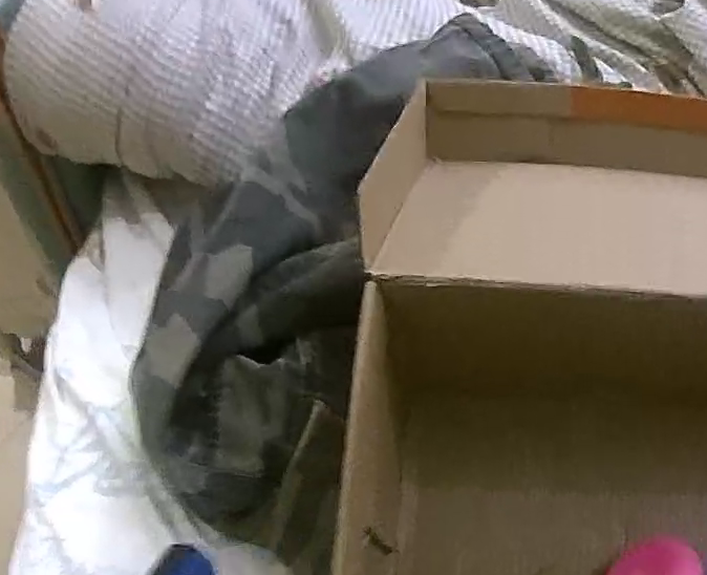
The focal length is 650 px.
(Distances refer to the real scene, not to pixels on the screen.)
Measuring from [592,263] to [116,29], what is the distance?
1.183 ft

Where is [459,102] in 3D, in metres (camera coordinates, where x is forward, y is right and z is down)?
(0.368, 0.060, -0.110)

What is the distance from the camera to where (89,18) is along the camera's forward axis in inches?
16.07

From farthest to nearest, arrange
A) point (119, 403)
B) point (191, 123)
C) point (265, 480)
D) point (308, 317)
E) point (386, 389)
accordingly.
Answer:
point (191, 123) > point (119, 403) > point (308, 317) > point (265, 480) > point (386, 389)

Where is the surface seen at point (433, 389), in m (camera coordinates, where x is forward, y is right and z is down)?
(0.308, 0.039, 0.049)

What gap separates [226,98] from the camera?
0.43 meters

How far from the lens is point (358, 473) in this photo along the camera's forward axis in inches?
8.09

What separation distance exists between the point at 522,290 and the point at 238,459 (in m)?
0.16

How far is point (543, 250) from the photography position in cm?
24.0

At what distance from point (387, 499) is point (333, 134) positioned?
0.23 metres

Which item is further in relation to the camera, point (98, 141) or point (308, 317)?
point (98, 141)

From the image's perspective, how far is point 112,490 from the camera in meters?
0.33

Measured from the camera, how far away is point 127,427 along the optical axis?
1.177 ft

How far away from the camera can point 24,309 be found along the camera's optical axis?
0.92m

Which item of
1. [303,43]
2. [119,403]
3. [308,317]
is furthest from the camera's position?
[303,43]

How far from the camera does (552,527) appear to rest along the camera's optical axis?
26.9 centimetres

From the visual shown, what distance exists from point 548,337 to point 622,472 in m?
0.09

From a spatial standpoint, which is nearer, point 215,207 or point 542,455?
point 542,455

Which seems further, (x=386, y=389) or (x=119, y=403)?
(x=119, y=403)

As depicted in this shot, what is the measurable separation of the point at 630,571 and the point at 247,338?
21.2 centimetres

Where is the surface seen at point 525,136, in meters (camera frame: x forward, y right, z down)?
(0.365, 0.098, -0.090)

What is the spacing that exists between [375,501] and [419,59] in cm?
29.5

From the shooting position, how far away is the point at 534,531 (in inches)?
10.60
